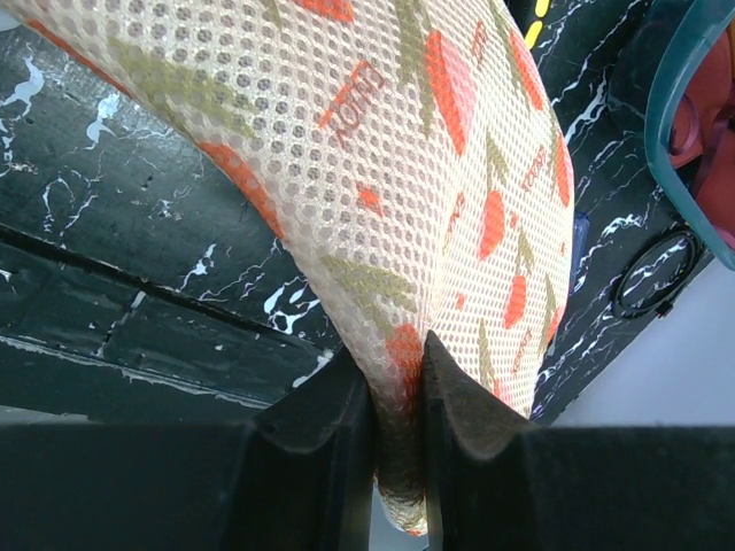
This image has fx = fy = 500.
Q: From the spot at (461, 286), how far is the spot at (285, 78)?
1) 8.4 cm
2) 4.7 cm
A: 1
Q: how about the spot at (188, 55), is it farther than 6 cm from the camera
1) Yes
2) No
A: 1
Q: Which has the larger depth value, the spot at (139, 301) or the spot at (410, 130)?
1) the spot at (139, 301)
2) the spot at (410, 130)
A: 1
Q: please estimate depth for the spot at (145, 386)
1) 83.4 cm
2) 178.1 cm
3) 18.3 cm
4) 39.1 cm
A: 4
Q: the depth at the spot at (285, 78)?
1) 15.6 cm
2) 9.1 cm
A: 2
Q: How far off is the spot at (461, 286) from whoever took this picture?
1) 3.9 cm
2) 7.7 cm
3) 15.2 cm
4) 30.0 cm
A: 3
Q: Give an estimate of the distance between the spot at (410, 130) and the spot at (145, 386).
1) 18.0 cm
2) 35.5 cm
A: 2
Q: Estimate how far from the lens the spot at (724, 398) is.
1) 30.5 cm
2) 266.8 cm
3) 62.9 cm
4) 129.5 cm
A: 3
